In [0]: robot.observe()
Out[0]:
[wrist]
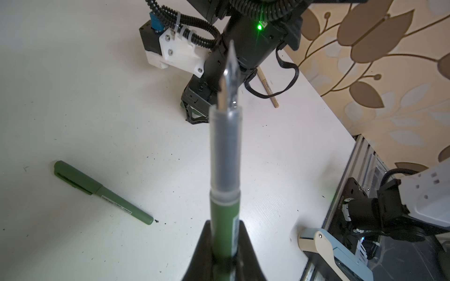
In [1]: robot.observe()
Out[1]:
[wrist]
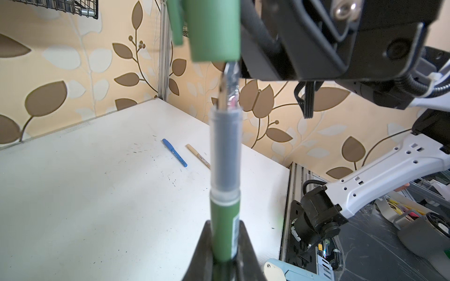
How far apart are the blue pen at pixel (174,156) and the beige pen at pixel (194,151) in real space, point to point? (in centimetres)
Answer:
7.1 cm.
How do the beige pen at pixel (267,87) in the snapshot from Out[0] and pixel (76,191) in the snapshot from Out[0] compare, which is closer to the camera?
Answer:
Pixel (76,191) in the snapshot from Out[0].
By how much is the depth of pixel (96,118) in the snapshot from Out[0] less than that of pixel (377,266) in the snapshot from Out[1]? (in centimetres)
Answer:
18.4 cm.
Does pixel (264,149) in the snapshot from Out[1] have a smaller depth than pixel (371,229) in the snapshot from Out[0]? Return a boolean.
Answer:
False
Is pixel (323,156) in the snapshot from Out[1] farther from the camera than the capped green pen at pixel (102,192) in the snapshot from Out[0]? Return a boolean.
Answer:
True
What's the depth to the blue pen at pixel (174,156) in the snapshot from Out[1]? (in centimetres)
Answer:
52.7 cm.
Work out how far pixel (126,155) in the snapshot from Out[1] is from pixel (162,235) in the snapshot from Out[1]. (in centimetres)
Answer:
25.9 cm.
